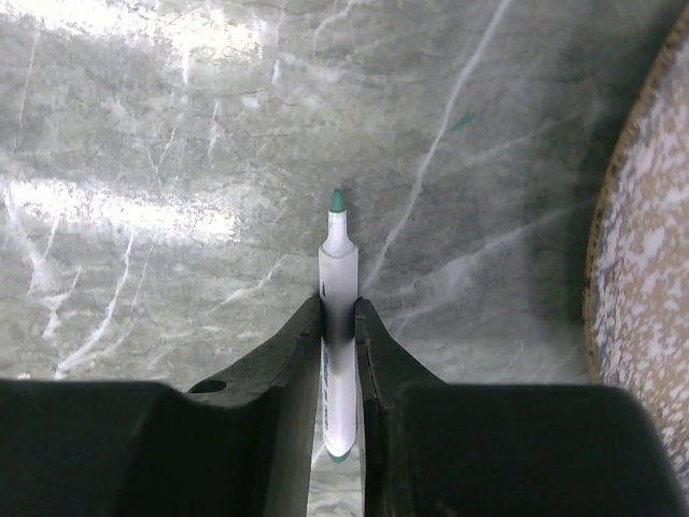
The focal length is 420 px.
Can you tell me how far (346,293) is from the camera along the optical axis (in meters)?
0.140

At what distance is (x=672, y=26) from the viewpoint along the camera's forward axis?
0.379 ft

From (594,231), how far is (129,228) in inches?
5.52

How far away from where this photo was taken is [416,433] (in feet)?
0.107

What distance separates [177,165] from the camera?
0.127 meters

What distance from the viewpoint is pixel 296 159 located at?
0.127 m

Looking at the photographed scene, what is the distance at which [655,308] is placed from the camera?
5.70 inches

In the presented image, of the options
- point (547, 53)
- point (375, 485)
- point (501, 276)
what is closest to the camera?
point (375, 485)

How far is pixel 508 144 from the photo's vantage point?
12.8 centimetres

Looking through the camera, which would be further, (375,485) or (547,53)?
(547,53)

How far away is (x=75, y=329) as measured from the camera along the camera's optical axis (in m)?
0.150

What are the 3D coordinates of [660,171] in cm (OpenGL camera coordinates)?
(9.0, 2.5, -12.2)

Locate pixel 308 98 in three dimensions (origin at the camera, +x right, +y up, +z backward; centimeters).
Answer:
(-1.3, 4.5, -12.0)

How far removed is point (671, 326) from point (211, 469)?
0.540 ft

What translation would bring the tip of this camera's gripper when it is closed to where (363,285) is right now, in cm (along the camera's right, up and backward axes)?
(0.9, 0.8, 0.2)

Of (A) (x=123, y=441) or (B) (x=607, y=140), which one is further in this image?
(B) (x=607, y=140)

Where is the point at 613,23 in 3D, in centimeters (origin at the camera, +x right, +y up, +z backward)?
(7.1, 6.4, -11.4)

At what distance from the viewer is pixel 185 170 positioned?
0.418ft

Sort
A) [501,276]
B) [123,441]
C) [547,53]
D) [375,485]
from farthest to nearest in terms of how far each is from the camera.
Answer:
[501,276]
[547,53]
[375,485]
[123,441]

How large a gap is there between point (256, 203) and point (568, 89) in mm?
99

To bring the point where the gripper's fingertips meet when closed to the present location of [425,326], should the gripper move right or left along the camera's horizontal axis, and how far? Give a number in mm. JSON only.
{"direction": "right", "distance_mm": 32}

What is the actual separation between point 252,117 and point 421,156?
2.01 inches

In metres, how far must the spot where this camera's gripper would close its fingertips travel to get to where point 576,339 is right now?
0.093

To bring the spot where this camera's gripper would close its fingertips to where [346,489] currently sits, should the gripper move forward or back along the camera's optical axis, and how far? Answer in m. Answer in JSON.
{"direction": "forward", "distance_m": 0.044}

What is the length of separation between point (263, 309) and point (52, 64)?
0.308ft

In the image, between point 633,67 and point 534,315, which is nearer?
point 633,67
